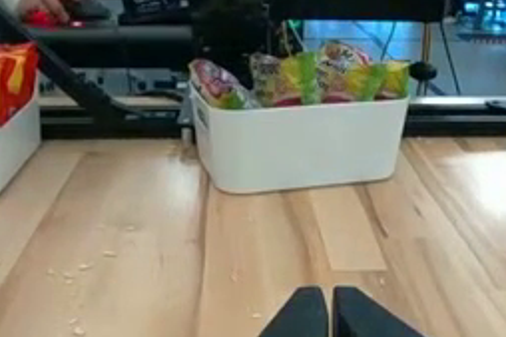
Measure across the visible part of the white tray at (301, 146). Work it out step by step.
Real size ≈ 18.9 cm
Opposite edges: (198, 142), (397, 149)
Size in pixels = √((397 - 198)² + (149 - 142)²) = 199 px
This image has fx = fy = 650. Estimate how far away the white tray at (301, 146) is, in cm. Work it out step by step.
Depth = focal length × real size / size in pixels = 650 × 18.9 / 199 = 61.7 cm
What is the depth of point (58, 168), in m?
0.651
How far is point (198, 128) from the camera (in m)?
0.637
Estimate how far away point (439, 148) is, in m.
0.713
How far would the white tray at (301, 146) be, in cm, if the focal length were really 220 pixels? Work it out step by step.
Depth = focal length × real size / size in pixels = 220 × 18.9 / 199 = 20.9 cm
